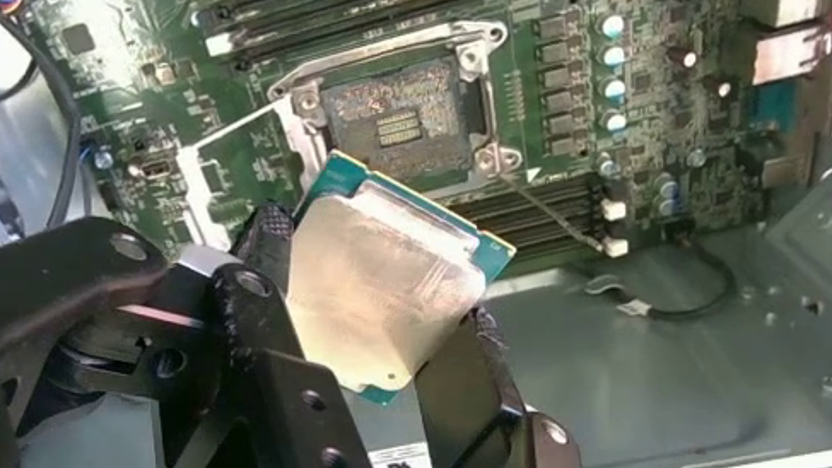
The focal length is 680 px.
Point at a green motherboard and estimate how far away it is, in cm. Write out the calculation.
Location: (487, 62)
Endpoints: (76, 93), (791, 93)
Apparent span = 791 - 76 = 715 px
Physical span: about 30.3 cm
Depth = focal length * physical span / apparent span = 680 * 30.3 / 715 = 28.8 cm
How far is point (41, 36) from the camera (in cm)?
28.2
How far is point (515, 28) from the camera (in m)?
0.276
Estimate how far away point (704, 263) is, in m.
0.312
